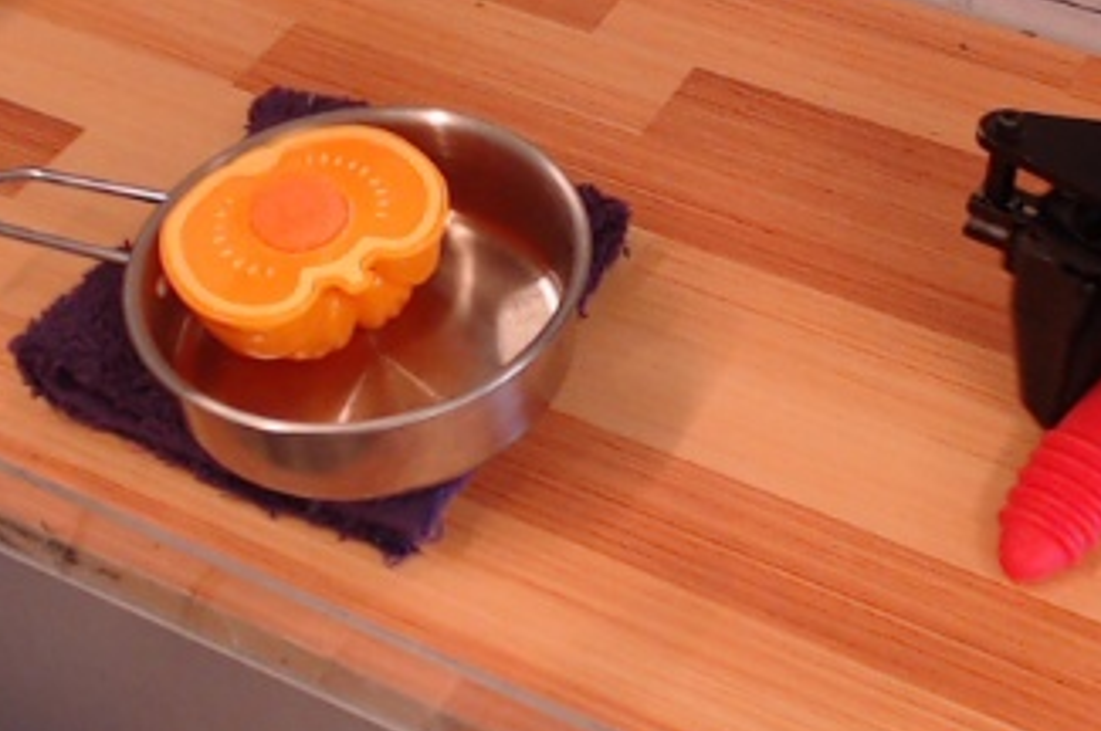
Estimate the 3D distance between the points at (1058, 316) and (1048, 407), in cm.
2.8
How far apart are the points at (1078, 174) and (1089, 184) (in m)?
0.003
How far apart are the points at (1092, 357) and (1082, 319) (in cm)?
2.5
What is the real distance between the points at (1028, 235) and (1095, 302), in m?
0.031
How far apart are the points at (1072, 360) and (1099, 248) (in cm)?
3.3
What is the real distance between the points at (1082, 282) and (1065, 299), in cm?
0.5
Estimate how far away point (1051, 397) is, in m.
0.443
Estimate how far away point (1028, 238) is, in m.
0.420
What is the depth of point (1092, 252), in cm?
42.2
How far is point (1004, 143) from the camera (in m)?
0.419
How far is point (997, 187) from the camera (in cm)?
43.2
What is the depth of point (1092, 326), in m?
0.448
